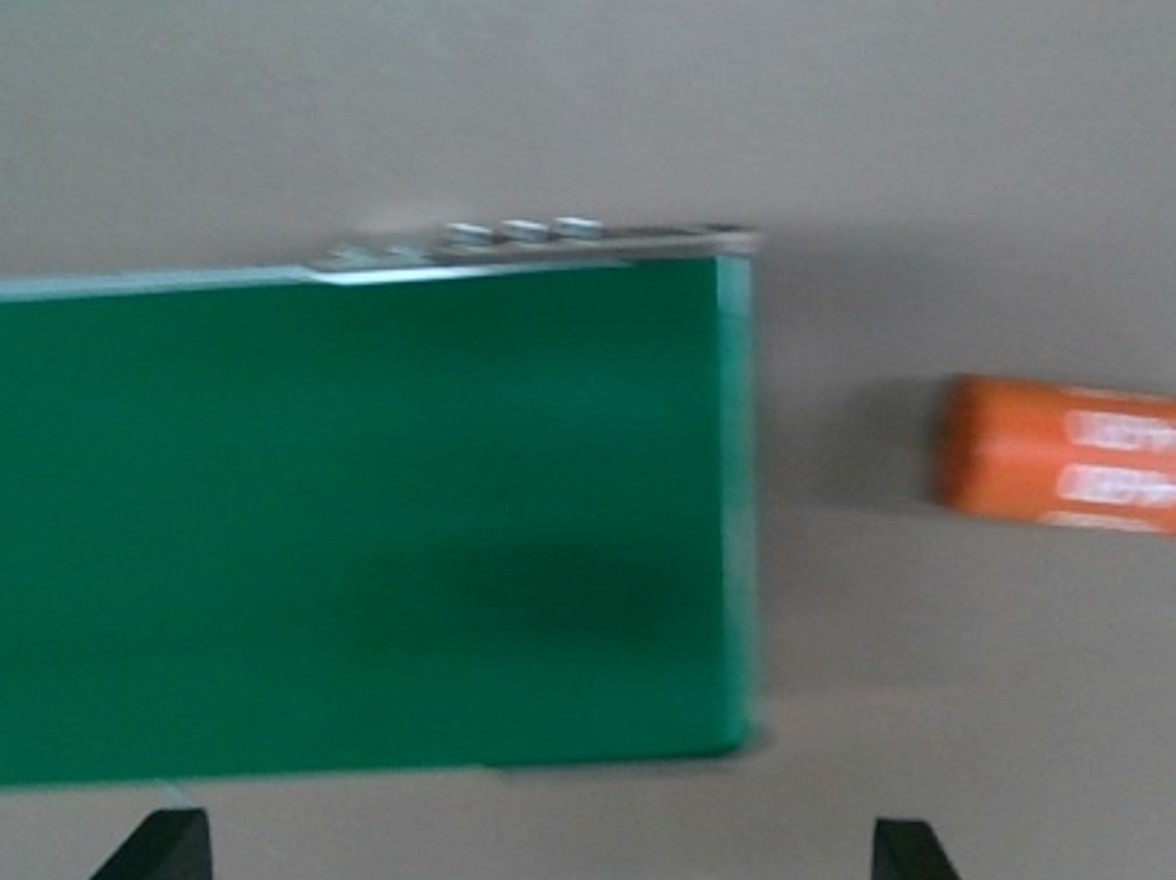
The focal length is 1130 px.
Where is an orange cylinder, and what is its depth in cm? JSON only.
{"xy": [1090, 454], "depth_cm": 34.3}
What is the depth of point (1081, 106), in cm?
34.4
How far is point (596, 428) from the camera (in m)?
0.303
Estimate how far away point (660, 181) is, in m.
0.351
